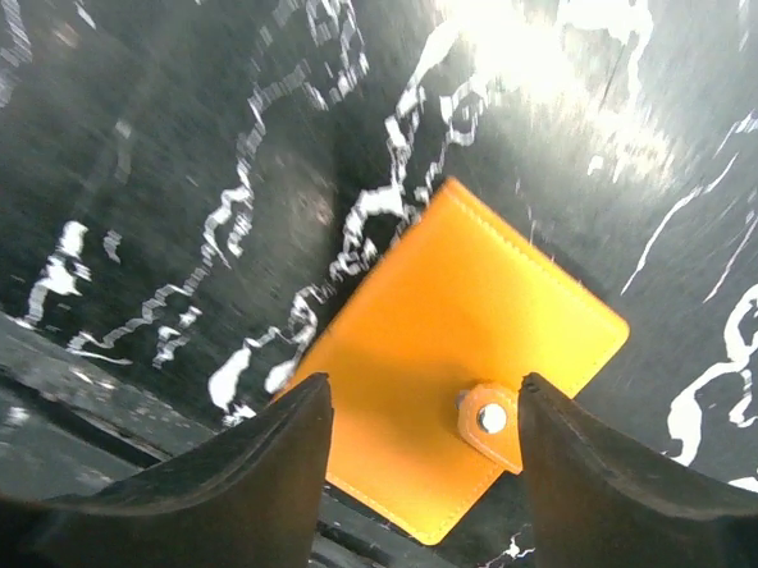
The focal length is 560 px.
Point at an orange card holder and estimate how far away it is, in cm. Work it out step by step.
Pixel: (467, 314)
Opposite edges: (345, 491), (542, 253)
Apparent span = √((542 − 345)² + (491 − 253)²) = 309 px
Real span ≈ 10.3 cm
Distance = focal length × real span / apparent span = 560 × 10.3 / 309 = 18.7 cm
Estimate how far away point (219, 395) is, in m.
0.200
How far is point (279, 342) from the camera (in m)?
0.193
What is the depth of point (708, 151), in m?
0.173
